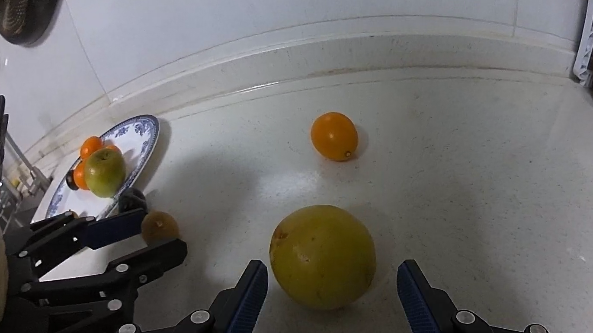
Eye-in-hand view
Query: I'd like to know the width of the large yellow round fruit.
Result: For the large yellow round fruit, the width is 44 millimeters.
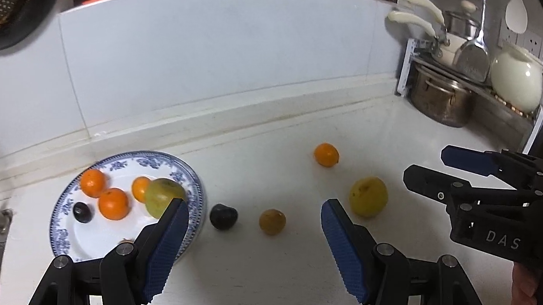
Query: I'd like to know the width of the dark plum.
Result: For the dark plum, the width is 30 millimeters.
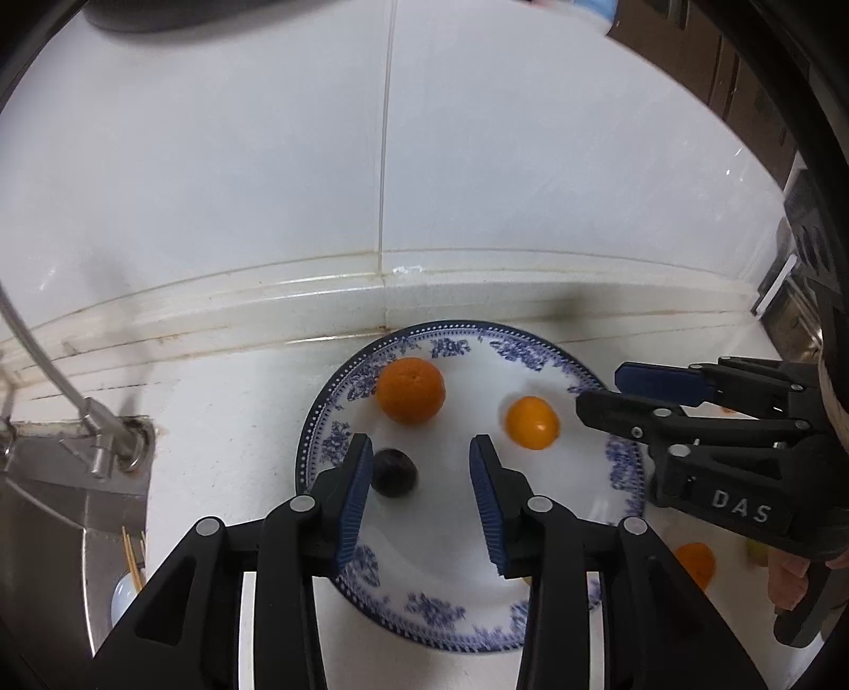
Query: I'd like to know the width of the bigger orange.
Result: For the bigger orange, the width is 40 millimeters.
